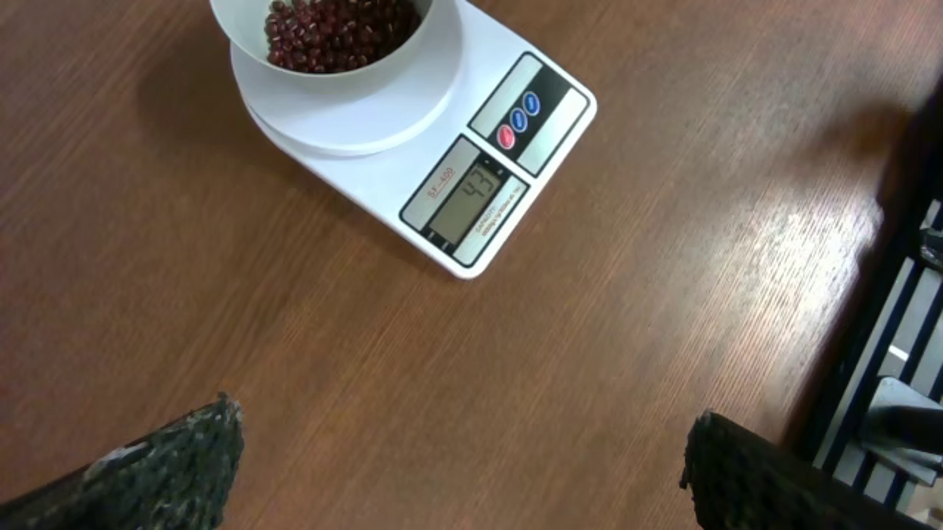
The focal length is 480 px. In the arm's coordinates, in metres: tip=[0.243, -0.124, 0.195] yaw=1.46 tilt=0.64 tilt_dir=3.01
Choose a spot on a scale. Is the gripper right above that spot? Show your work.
Scale: pixel (439, 147)
Spot straight below the gripper: (465, 382)
Error right in the picture ≈ -0.018 m
Error up in the picture ≈ 0.144 m
Picture right, in the arm's axes = (cos(yaw), sin(yaw)) = (cos(1.46), sin(1.46)) = (0.111, 0.994)
Picture up, in the arm's axes = (-sin(yaw), cos(yaw)) = (-0.994, 0.111)
Move = error right * picture right + error up * picture up = -0.018 * (0.111, 0.994) + 0.144 * (-0.994, 0.111) = (-0.145, -0.002) m
Target = tip + move = (0.243, -0.124) + (-0.145, -0.002) = (0.098, -0.126) m
Length of the move = sqrt((-0.145)^2 + (-0.002)^2) = 0.145 m
Lined up (within 0.02 m)? 0.145 >= 0.02, so no
